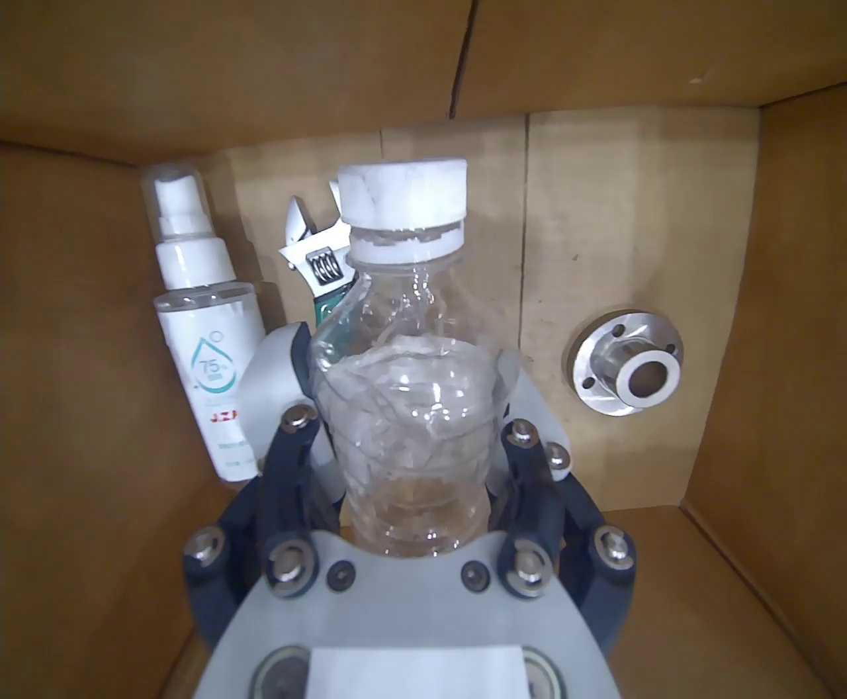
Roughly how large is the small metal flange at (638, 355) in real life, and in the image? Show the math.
Real size ≈ 5.7 cm
Edge pixels: (574, 388), (679, 336)
Size in the image = √((679 − 574)² + (388 − 336)²) = 117 px
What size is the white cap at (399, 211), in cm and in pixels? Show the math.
Real size ≈ 3.2 cm
Edge pixels: (342, 215), (467, 208)
Size in the image = √((467 − 342)² + (215 − 208)²) = 125 px
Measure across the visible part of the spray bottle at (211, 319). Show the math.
Real size ≈ 3.8 cm
Edge pixels: (164, 335), (257, 305)
Size in the image = √((257 − 164)² + (335 − 305)²) = 98 px
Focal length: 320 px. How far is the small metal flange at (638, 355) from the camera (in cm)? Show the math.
Distance from the camera = focal length × real size / size in the image = 320 × 5.7 / 117 = 15.6 cm
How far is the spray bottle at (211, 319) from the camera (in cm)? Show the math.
Distance from the camera = focal length × real size / size in the image = 320 × 3.8 / 98 = 12.4 cm
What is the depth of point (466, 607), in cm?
5.2
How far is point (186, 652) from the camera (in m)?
0.136
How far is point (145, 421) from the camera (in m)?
0.133
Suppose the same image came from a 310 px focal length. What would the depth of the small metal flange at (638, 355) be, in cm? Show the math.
Distance from the camera = focal length × real size / size in the image = 310 × 5.7 / 117 = 15.1 cm
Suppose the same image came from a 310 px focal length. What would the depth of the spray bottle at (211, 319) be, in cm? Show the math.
Distance from the camera = focal length × real size / size in the image = 310 × 3.8 / 98 = 12.0 cm
